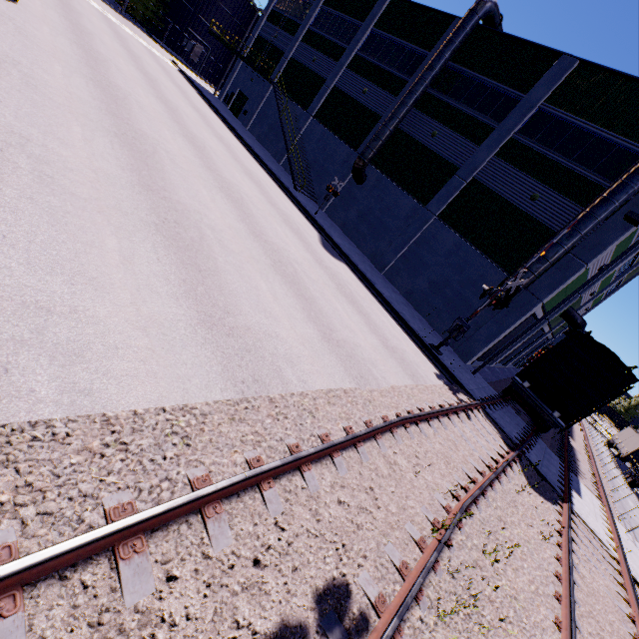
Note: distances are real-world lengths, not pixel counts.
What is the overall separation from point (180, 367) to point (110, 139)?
27.7 feet

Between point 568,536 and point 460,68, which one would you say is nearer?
point 568,536

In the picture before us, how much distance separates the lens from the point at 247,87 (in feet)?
115

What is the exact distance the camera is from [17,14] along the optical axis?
12141mm

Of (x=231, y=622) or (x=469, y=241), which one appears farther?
(x=469, y=241)

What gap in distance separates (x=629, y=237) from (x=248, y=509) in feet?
74.2

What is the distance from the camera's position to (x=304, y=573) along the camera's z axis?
11.7 ft

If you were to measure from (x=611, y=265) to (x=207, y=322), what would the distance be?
17.6 metres

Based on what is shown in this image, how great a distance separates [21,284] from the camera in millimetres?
4074

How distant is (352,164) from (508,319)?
16.1 m

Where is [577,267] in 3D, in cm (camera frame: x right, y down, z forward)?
(1258, -256, 1558)

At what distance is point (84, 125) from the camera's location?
28.9 feet

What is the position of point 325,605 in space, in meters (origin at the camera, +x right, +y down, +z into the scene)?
(0.07, 3.10, 3.46)

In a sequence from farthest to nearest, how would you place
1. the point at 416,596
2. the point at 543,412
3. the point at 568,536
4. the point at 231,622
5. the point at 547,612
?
the point at 543,412 → the point at 568,536 → the point at 547,612 → the point at 416,596 → the point at 231,622

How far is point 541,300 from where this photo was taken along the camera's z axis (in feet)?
53.5

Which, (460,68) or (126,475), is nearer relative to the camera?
(126,475)

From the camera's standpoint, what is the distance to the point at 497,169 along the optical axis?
18516mm

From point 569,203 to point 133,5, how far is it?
56216mm

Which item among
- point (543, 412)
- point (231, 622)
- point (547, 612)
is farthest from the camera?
point (543, 412)

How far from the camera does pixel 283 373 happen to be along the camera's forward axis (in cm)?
636

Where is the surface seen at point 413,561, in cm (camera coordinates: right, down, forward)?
(141, 363, 479)

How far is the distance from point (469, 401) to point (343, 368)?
7596 mm

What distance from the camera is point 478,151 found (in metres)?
19.1
